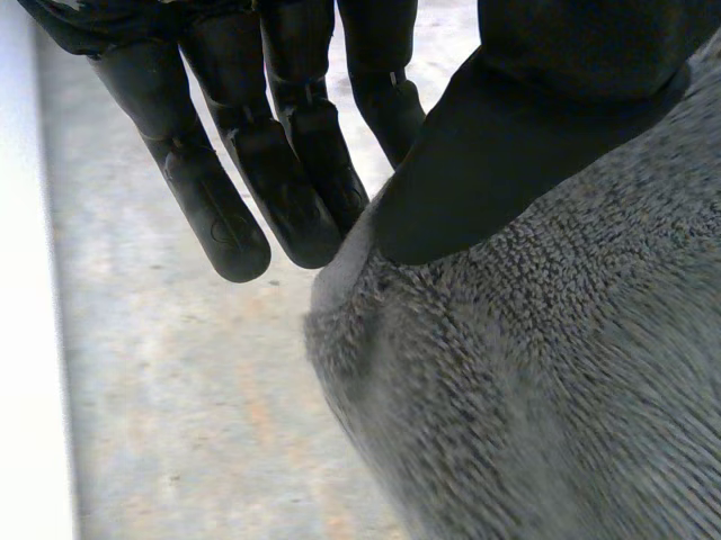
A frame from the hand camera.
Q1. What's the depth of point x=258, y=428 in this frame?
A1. 0.508 m

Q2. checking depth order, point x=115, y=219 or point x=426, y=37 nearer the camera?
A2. point x=115, y=219

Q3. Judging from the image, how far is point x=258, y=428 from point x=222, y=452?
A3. 0.048 m

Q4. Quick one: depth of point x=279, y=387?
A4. 0.528 m

